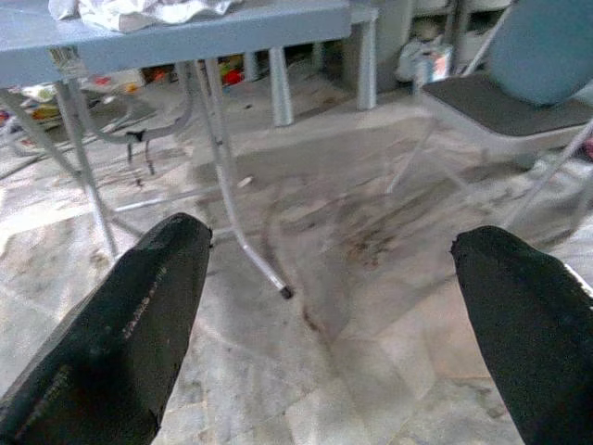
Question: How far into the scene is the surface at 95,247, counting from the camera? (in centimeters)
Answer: Depth: 116.5 centimeters.

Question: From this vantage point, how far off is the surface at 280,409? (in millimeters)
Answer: The camera is 795 millimeters from the surface at 280,409.

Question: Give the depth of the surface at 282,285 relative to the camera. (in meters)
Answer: About 0.973 meters.

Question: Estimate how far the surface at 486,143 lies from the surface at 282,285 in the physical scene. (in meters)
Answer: About 0.593 meters, straight-line.

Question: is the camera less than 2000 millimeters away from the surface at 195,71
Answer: Yes.

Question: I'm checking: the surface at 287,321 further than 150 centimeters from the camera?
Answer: No.

